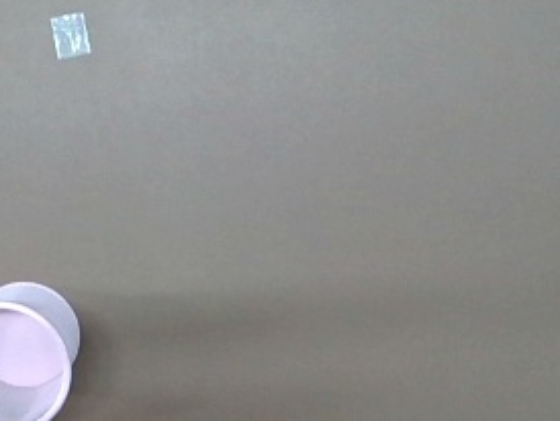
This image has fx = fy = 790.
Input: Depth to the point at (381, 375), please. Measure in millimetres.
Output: 613mm
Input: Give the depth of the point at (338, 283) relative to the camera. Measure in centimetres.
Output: 60.1cm
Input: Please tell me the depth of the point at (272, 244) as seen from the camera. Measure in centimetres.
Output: 59.2cm
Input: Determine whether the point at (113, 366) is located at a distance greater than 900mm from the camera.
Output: no
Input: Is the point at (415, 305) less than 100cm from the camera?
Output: yes
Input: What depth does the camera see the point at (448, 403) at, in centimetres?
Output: 62.2cm
